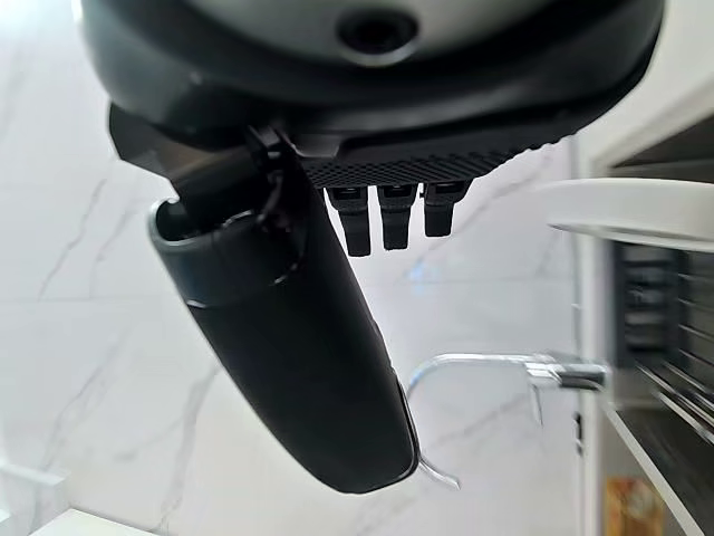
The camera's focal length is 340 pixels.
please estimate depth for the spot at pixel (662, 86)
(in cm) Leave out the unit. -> 27.0
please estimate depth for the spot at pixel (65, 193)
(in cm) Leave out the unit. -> 81.1
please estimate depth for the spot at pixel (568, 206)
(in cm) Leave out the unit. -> 25.4
